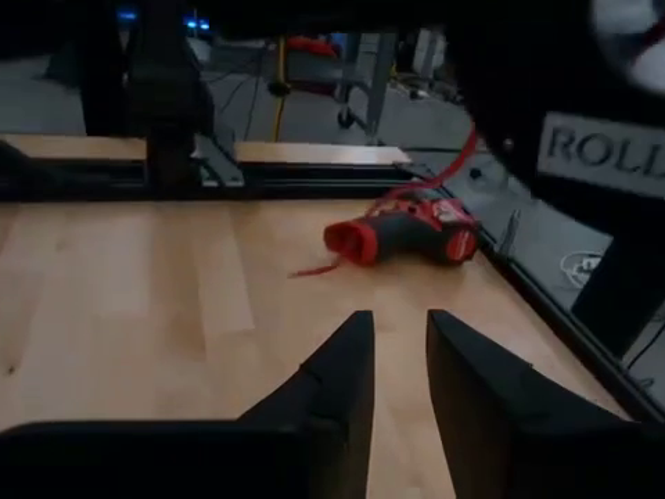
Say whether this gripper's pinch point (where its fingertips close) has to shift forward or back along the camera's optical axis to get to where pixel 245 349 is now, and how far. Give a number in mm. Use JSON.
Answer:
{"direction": "forward", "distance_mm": 270}

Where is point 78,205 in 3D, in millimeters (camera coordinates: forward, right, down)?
(510, -280, -48)

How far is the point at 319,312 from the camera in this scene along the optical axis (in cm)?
42.9

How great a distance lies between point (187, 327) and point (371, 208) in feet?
0.987

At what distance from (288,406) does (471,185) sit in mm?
2763

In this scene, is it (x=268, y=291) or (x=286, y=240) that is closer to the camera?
(x=268, y=291)

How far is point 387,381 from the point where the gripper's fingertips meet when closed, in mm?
280

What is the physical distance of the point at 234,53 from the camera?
8.801 ft

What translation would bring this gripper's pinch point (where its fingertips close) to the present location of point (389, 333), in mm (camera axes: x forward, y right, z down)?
(312, 38, 60)

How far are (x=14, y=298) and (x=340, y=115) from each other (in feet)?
9.472

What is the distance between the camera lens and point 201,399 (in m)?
0.334

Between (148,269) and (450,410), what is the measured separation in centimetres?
41.2

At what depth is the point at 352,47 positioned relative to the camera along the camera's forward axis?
117.83 inches

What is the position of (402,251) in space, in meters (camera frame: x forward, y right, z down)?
(0.534, 0.084, 0.003)

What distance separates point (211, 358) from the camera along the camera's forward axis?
1.202 feet

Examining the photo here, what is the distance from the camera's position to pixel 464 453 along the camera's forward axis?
0.245ft

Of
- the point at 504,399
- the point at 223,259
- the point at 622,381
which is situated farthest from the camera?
the point at 223,259

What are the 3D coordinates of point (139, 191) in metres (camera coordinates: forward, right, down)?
(0.533, -0.223, -0.066)

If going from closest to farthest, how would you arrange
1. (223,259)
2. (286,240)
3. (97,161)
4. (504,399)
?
(504,399) → (223,259) → (286,240) → (97,161)

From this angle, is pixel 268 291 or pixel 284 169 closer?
pixel 268 291

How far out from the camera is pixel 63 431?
0.037 meters

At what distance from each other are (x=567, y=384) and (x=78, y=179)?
1.806ft

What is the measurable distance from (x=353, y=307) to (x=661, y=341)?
184.9 centimetres

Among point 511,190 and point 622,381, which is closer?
point 622,381

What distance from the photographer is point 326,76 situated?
2.866m

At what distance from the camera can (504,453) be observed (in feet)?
0.193

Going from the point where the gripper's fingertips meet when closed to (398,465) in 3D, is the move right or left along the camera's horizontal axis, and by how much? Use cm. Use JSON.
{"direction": "right", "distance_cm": 3.0}
